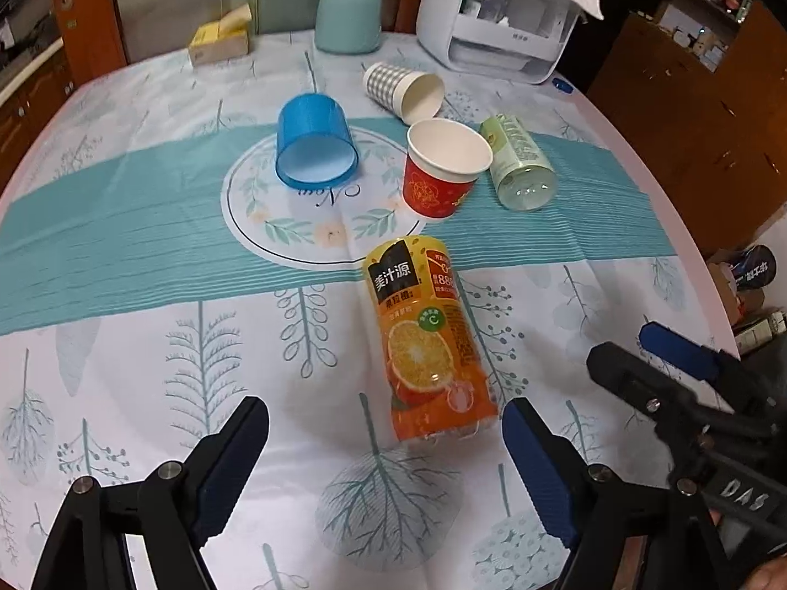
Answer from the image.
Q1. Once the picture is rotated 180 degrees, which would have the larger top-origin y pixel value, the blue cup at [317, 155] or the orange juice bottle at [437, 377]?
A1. the blue cup

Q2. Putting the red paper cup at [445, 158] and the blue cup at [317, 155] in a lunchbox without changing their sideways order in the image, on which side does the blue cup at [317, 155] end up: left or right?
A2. left

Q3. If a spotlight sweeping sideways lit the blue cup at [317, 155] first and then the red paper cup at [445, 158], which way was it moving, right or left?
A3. right

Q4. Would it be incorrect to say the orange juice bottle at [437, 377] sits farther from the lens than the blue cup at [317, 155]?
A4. yes

